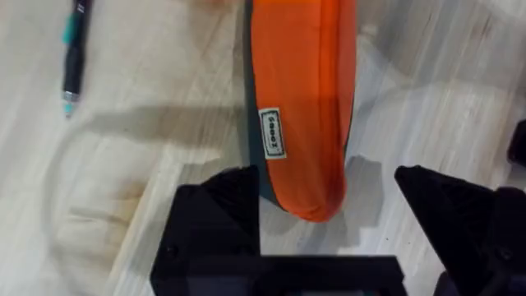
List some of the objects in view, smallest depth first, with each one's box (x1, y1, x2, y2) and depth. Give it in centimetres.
orange pencil case: [244, 0, 356, 222]; 17.9 cm
black pen: [62, 0, 90, 118]; 22.7 cm

